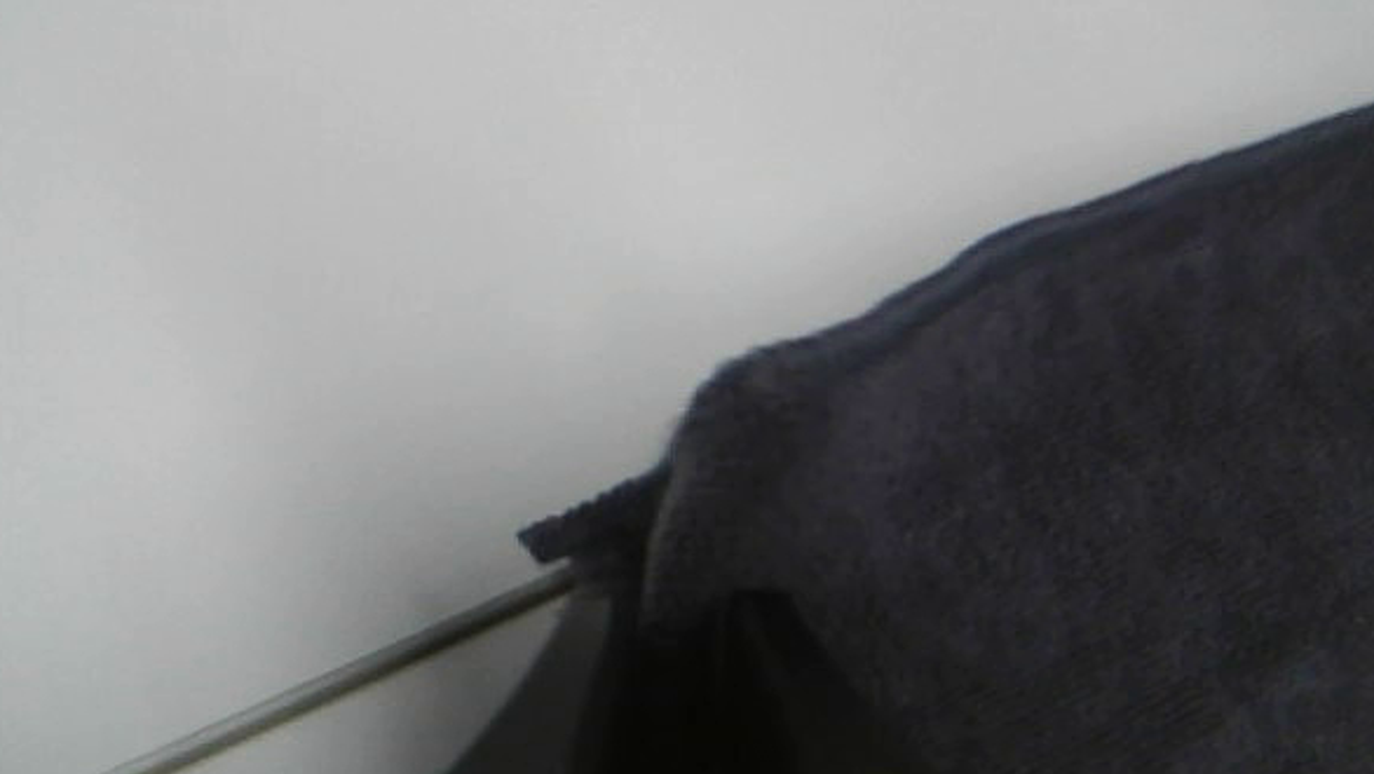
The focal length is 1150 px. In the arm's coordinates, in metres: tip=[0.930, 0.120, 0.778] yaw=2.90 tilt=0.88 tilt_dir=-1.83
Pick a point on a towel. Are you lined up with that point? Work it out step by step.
Towel: at (1100, 521)
Going straight down, the gripper lands at: (656, 772)
Error right in the picture ≈ 0.070 m
Error up in the picture ≈ 0.039 m
Picture right, in the arm's axes = (cos(yaw), sin(yaw)) = (cos(2.90), sin(2.90)) = (-0.971, 0.239)
Picture up, in the arm's axes = (-sin(yaw), cos(yaw)) = (-0.239, -0.971)
Move = error right × picture right + error up × picture up = 0.070 × (-0.971, 0.239) + 0.039 × (-0.239, -0.971) = (-0.077, -0.021) m
Goal = tip + move = (0.930, 0.120) + (-0.077, -0.021) = (0.853, 0.099) m
Distance to move = √((-0.077)² + (-0.021)²) = 0.080 m
Lined up (within 0.02 m)? 0.080 ≥ 0.02, so no
